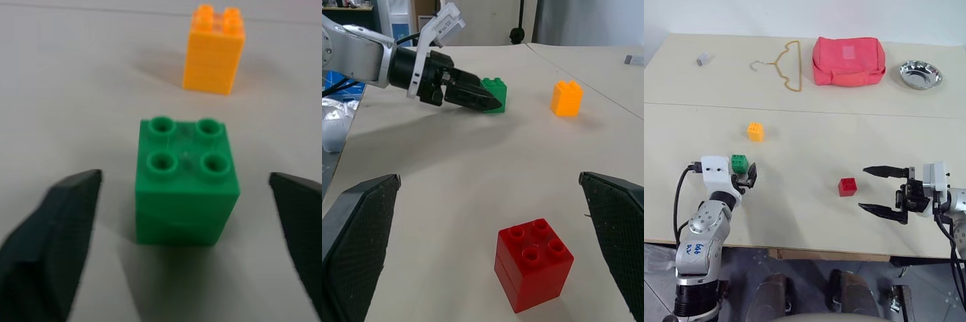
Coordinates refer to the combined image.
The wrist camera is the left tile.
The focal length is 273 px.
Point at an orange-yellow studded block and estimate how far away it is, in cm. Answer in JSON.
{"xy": [213, 50], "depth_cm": 16.5}
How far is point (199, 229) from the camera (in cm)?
10.1
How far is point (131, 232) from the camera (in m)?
0.111
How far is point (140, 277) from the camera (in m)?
0.100
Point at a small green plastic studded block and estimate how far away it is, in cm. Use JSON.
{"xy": [187, 181], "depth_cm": 8.7}
